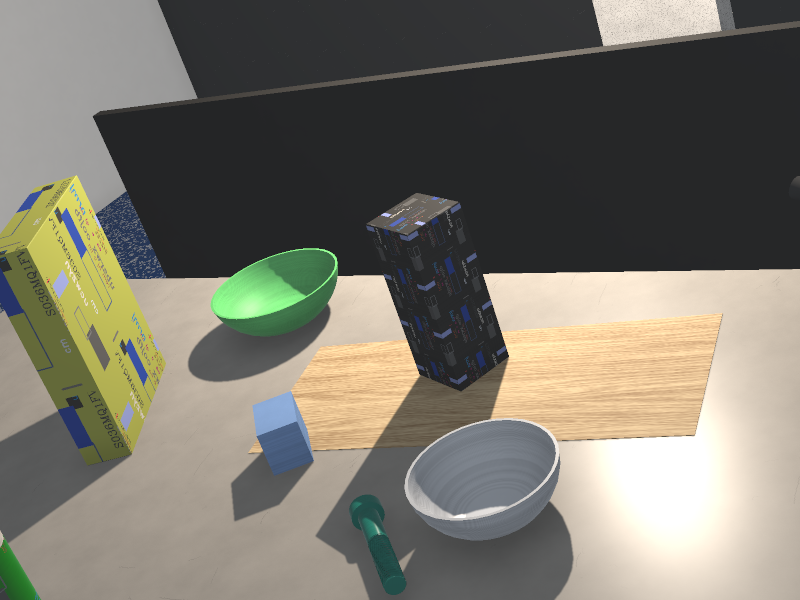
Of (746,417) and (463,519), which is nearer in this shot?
(463,519)

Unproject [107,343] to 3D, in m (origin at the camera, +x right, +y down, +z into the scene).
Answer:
(-0.335, 0.050, 1.386)

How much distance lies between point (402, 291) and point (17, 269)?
0.403m

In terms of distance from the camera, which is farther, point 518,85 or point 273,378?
point 518,85

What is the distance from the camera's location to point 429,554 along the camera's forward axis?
1058 millimetres

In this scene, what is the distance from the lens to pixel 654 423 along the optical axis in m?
1.119

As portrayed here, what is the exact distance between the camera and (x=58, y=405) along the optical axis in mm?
1343

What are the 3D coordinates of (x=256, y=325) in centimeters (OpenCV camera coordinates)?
(-17.4, 3.1, 146.5)

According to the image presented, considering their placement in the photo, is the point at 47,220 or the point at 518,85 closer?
the point at 47,220

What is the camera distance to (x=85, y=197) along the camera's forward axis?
143.4 centimetres

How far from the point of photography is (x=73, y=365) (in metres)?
1.318

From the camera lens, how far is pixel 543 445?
3.549 feet

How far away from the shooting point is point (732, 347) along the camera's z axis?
1.187 m

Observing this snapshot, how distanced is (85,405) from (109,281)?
16.9 cm

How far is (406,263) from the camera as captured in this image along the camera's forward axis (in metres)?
1.215

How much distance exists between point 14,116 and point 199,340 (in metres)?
2.691

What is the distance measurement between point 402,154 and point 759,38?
0.556 m
